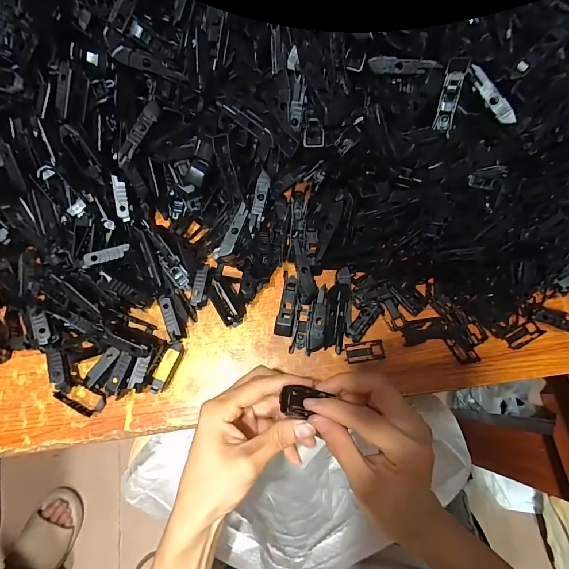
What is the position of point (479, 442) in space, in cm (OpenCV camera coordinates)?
(34.4, 27.9, 58.8)

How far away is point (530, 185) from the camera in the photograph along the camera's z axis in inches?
12.84

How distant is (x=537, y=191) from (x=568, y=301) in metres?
0.128

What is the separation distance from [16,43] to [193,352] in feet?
1.055

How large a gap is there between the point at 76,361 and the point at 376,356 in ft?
0.988

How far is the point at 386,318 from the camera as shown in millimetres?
348

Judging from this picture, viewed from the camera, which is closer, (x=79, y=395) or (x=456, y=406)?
(x=79, y=395)

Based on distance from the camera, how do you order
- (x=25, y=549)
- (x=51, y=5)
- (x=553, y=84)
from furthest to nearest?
(x=25, y=549) → (x=553, y=84) → (x=51, y=5)

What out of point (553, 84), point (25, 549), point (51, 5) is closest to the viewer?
point (51, 5)

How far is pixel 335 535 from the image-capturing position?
0.314 metres

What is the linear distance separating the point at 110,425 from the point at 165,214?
0.220m

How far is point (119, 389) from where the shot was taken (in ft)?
1.013

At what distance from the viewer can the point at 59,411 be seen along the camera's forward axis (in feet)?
1.056

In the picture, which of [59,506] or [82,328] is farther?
[59,506]

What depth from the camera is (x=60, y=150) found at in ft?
1.010

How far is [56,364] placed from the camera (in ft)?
1.033

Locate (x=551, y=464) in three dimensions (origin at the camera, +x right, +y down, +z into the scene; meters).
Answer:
(0.359, 0.241, 0.449)

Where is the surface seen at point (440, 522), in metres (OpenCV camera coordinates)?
(0.114, 0.174, 0.244)

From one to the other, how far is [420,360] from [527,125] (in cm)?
25.5

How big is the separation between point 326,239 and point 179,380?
20.3 centimetres

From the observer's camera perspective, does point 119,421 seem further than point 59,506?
No

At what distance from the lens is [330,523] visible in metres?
0.342

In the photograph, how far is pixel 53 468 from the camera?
2.833 ft
